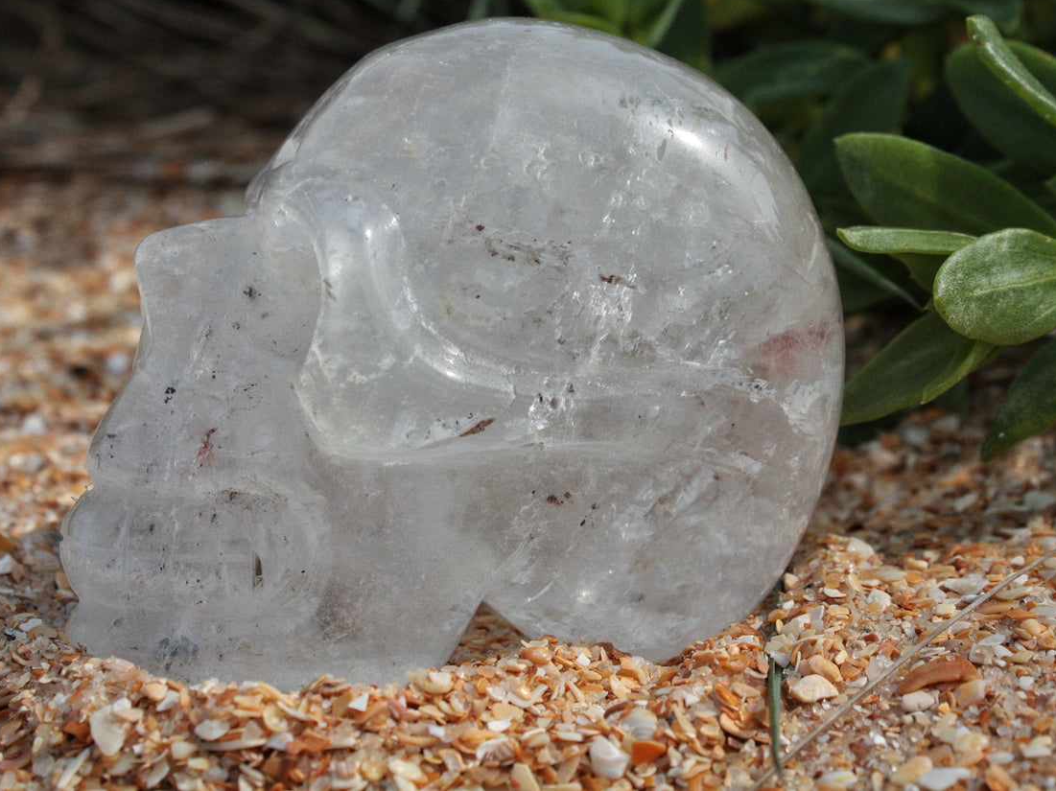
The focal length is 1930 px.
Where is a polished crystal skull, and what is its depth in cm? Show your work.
Location: (466, 375)
Endpoints: (72, 580), (804, 197)
Apparent size = sqrt((804 - 72)^2 + (580 - 197)^2) = 826 px
Real size ≈ 11.5 cm
Distance = focal length * real size / apparent size = 1930 * 11.5 / 826 = 26.9 cm
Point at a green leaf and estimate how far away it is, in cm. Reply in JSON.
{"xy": [933, 190], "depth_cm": 29.5}
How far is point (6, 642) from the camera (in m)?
0.28
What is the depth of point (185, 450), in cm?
26.9
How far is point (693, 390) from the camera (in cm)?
26.8
